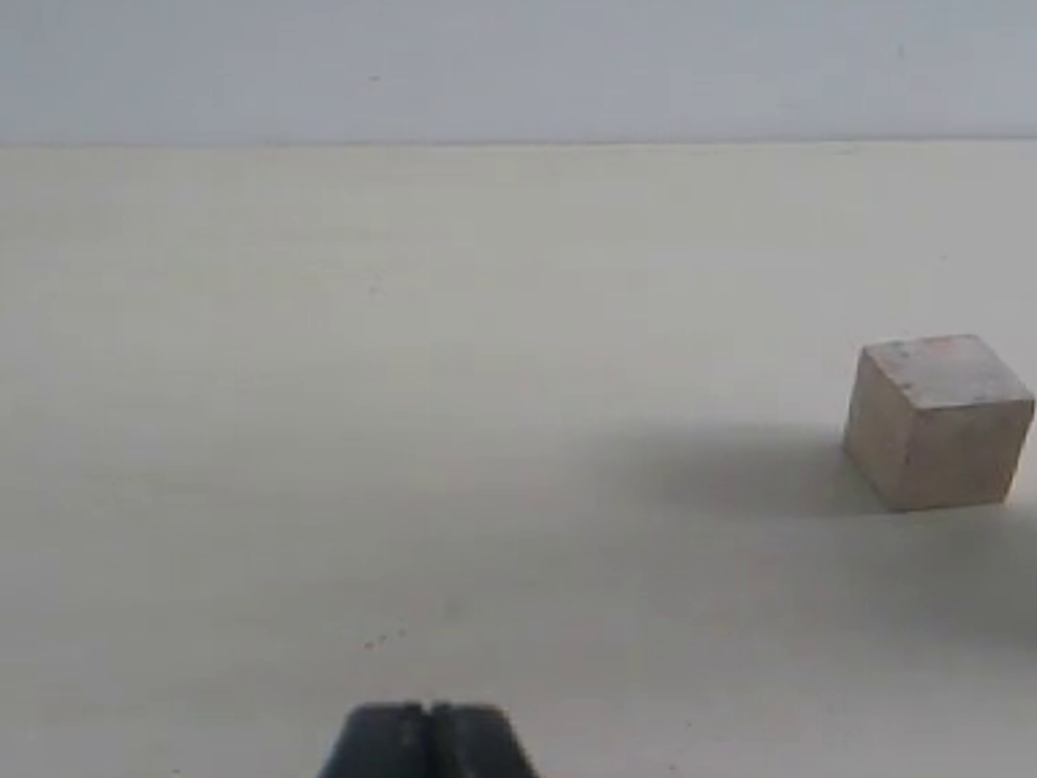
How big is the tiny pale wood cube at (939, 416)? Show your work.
Real size ≈ 5.4 cm
Edges: (939, 338), (939, 507)
Size in the image = 507 - 338 = 169 px
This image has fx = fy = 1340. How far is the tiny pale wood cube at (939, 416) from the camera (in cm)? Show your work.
Distance from the camera = focal length · real size / size in the image = 1340 · 5.4 / 169 = 42.8 cm
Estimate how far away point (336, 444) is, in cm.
46.1
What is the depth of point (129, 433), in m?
0.467
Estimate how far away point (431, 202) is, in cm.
61.5
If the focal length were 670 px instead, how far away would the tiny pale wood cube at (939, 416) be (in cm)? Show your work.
Distance from the camera = focal length · real size / size in the image = 670 · 5.4 / 169 = 21.4 cm
